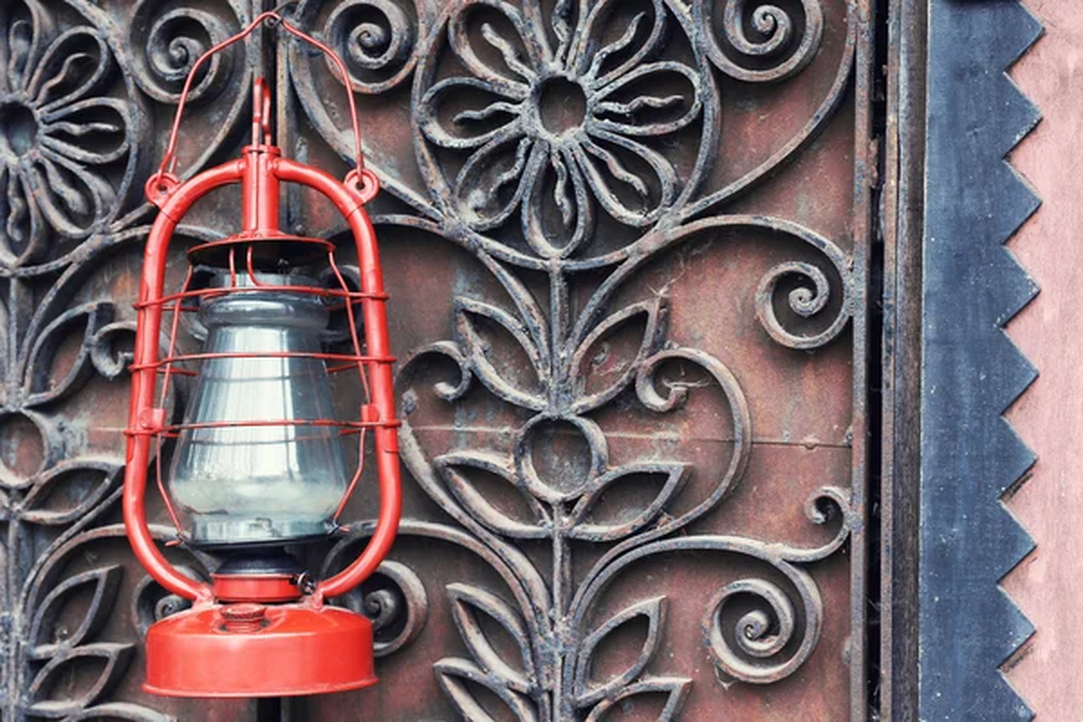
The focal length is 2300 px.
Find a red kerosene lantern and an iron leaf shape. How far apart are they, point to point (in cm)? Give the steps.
Red kerosene lantern: at (260, 430), depth ≈ 118.7 cm
Iron leaf shape: at (607, 488), depth ≈ 123.6 cm
Difference in the image plane ≈ 18.3 cm
Depth difference = 123.6 - 118.7 = 4.9 cm
Distance = √(difference in the image plane² + depth difference²) = √(18.3² + 4.9²) = 18.9 cm
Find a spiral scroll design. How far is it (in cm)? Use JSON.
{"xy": [757, 632], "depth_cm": 118.7}
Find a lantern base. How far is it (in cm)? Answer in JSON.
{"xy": [259, 652], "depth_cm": 115.5}
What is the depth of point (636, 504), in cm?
123.3
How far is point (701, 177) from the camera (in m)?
1.21
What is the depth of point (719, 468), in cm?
121.1
